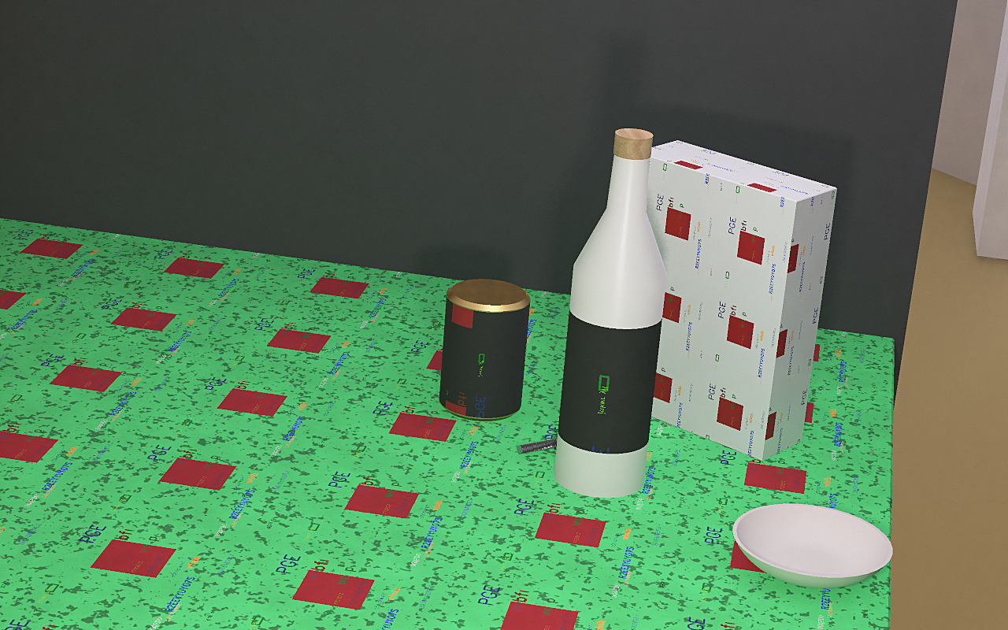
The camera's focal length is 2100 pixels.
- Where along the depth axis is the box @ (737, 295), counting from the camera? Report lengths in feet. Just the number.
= 6
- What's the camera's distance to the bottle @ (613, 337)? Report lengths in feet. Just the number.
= 6
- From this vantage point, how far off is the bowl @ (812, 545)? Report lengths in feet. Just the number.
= 5
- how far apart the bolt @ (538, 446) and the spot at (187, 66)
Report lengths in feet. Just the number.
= 2
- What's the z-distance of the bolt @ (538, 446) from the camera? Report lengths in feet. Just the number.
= 6
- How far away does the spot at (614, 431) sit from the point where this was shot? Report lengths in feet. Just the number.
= 6
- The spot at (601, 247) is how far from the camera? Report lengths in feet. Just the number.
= 5
